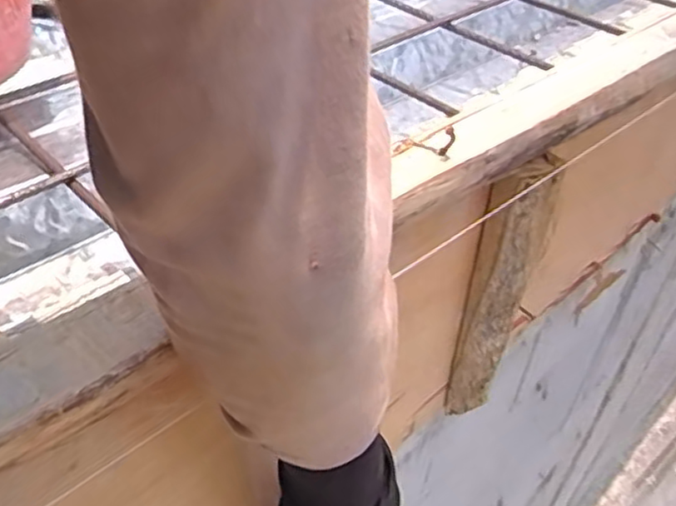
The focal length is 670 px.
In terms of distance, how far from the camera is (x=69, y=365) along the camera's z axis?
0.27 m

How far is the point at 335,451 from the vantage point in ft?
0.99

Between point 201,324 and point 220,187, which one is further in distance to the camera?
point 201,324

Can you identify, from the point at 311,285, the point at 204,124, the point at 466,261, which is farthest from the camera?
the point at 466,261

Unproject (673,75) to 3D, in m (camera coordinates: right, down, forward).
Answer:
(0.301, -0.160, 0.597)

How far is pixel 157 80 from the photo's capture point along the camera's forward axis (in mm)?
150

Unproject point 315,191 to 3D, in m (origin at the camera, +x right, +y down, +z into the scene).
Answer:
(-0.006, -0.017, 0.190)

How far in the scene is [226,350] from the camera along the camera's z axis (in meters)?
0.24

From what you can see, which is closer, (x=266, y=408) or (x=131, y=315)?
(x=266, y=408)

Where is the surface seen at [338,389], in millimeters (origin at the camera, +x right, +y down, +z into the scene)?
(0, 51, 249)

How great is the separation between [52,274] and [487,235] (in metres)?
0.34

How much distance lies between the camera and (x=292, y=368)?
0.773 feet

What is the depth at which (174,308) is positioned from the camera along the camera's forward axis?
23.9 centimetres

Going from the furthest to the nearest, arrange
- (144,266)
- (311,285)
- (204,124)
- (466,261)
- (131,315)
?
(466,261) → (131,315) → (144,266) → (311,285) → (204,124)

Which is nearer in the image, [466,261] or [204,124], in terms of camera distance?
[204,124]

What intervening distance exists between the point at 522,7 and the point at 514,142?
540 millimetres

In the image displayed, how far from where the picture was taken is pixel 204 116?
0.16 metres

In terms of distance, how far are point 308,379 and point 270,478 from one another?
0.890 ft

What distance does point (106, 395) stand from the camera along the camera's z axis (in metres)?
0.28

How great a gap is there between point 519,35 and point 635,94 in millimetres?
387

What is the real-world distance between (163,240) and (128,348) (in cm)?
8.9

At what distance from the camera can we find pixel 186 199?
0.18 meters

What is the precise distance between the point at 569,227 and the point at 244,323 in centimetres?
59.6
